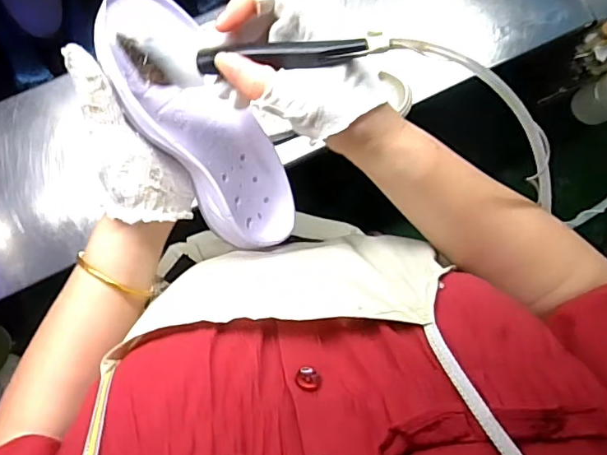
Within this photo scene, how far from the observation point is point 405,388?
9.68 inches

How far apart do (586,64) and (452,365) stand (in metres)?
0.72

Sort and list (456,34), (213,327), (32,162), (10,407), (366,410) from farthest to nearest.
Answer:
(456,34), (32,162), (10,407), (213,327), (366,410)

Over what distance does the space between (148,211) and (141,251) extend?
34 mm

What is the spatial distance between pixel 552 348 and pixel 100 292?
27.6 cm

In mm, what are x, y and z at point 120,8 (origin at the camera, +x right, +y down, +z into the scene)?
(-116, -139, 296)

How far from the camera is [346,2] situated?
2.222 feet

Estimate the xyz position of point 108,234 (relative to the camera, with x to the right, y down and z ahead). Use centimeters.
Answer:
(-13.7, 0.4, 34.3)

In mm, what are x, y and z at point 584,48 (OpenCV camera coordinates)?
(426, -276, 769)

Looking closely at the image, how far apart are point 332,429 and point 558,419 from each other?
0.09 metres

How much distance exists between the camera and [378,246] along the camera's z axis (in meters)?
0.35

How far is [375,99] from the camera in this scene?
288mm

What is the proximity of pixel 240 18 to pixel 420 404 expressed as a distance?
0.22 m

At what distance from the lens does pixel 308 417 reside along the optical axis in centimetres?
24.7

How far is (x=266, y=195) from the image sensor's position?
0.42 m

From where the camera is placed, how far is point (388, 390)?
24.8cm

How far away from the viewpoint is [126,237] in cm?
34.2

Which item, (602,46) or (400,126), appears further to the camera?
(602,46)

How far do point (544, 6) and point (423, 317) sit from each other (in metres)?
0.64

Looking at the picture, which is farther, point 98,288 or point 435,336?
point 98,288

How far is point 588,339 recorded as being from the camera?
28.6cm

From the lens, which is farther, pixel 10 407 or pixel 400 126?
pixel 10 407

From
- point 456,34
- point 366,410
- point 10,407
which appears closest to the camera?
point 366,410
